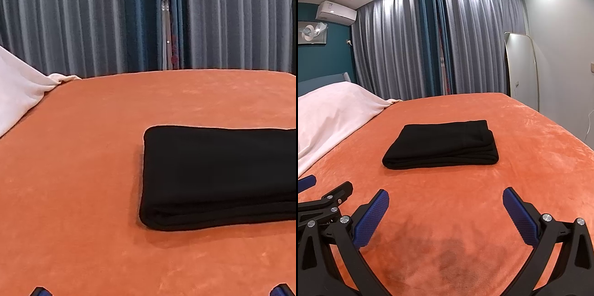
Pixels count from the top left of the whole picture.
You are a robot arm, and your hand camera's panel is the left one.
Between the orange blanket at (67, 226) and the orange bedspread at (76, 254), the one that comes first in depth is the orange bedspread.
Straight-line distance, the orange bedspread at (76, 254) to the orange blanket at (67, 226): 6 centimeters.
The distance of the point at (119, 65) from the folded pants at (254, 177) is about 171 centimeters.
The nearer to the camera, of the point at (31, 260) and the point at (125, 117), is the point at (31, 260).
